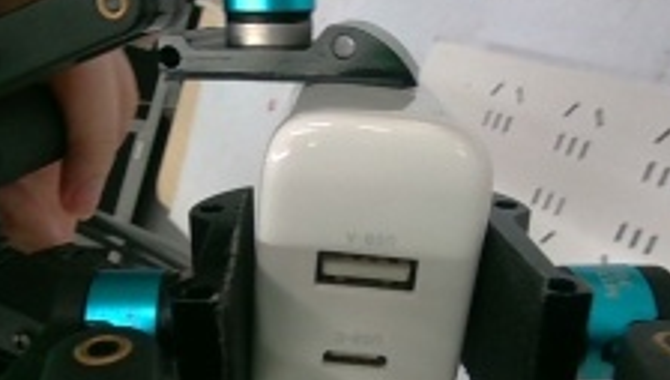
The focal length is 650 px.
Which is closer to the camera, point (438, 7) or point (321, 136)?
point (321, 136)

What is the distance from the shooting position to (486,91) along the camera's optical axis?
325 mm

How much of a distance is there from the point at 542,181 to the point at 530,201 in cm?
1.0

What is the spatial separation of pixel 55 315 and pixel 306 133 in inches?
1.65

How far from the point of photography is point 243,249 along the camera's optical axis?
0.316ft

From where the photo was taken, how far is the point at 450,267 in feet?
0.309

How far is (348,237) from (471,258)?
1.8 centimetres

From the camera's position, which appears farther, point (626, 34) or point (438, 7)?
point (438, 7)

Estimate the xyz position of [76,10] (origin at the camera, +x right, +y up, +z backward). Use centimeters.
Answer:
(-4.6, 3.2, -11.4)

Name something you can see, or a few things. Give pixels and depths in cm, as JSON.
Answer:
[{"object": "charger", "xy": [375, 243], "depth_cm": 9.3}]

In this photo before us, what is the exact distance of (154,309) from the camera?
0.085 m

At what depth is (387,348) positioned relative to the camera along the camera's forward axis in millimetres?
97

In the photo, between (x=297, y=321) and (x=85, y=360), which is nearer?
(x=85, y=360)

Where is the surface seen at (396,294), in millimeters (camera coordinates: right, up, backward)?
(9, -15, -95)

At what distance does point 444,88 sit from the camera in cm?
34.5

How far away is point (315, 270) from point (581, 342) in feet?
0.120

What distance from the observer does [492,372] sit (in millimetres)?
96

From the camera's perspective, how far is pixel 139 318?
0.084m
